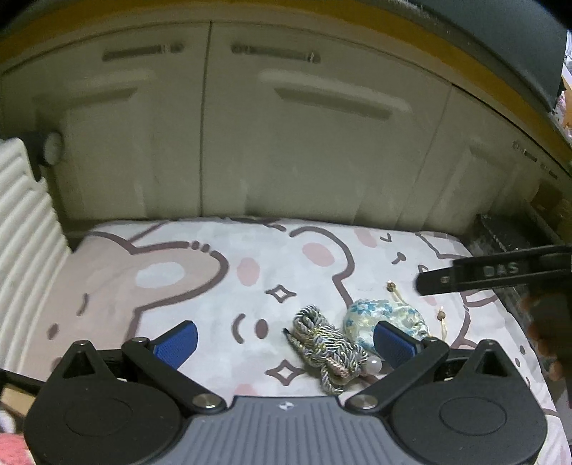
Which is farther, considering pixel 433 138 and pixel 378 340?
pixel 433 138

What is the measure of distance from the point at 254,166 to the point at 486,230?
470 millimetres

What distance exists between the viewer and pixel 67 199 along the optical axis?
31.8 centimetres

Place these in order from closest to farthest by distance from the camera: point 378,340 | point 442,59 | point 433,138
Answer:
1. point 378,340
2. point 442,59
3. point 433,138

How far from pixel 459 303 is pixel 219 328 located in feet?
1.154

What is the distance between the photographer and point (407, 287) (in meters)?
0.364

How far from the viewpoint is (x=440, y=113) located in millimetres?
330

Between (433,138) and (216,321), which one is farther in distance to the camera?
(433,138)

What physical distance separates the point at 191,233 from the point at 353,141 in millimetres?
269

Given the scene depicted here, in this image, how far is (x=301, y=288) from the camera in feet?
1.079

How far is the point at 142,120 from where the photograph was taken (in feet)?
0.920

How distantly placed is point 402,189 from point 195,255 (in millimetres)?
355

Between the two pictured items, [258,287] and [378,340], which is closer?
[378,340]

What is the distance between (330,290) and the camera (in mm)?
334

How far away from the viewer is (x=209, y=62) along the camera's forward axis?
249 millimetres

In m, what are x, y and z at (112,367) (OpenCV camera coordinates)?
(-0.066, 0.042, 0.079)

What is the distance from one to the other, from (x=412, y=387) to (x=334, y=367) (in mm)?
177

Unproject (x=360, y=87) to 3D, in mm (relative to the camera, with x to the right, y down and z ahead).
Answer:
(99, -228, 297)

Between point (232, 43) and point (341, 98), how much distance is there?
16.1 centimetres

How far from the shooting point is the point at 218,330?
10.43 inches

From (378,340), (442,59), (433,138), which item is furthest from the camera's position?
(433,138)

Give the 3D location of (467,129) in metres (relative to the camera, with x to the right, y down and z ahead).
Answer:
(0.317, -0.225, 0.351)

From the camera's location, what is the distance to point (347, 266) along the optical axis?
373 millimetres
